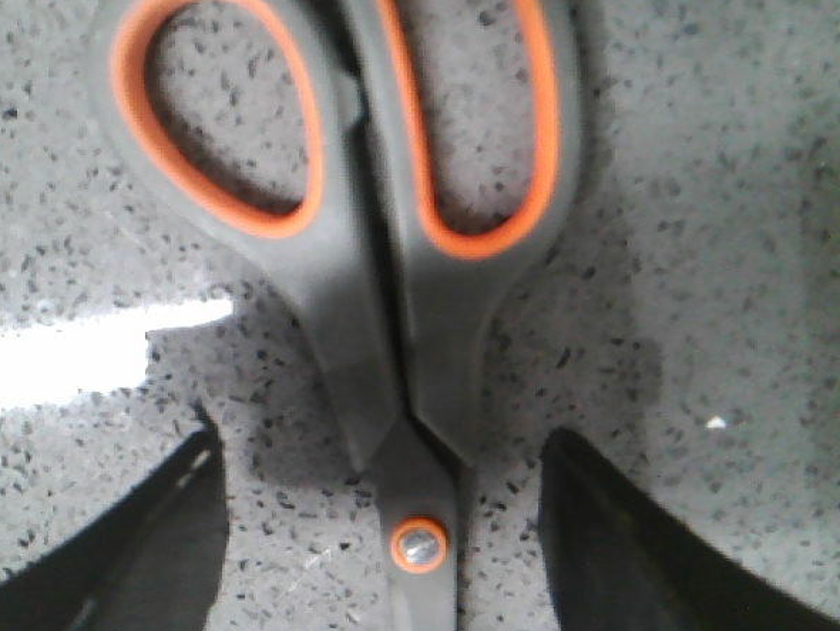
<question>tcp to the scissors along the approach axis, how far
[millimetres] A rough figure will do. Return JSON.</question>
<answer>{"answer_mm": 16}</answer>
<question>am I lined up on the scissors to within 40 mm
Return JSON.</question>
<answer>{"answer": true}</answer>
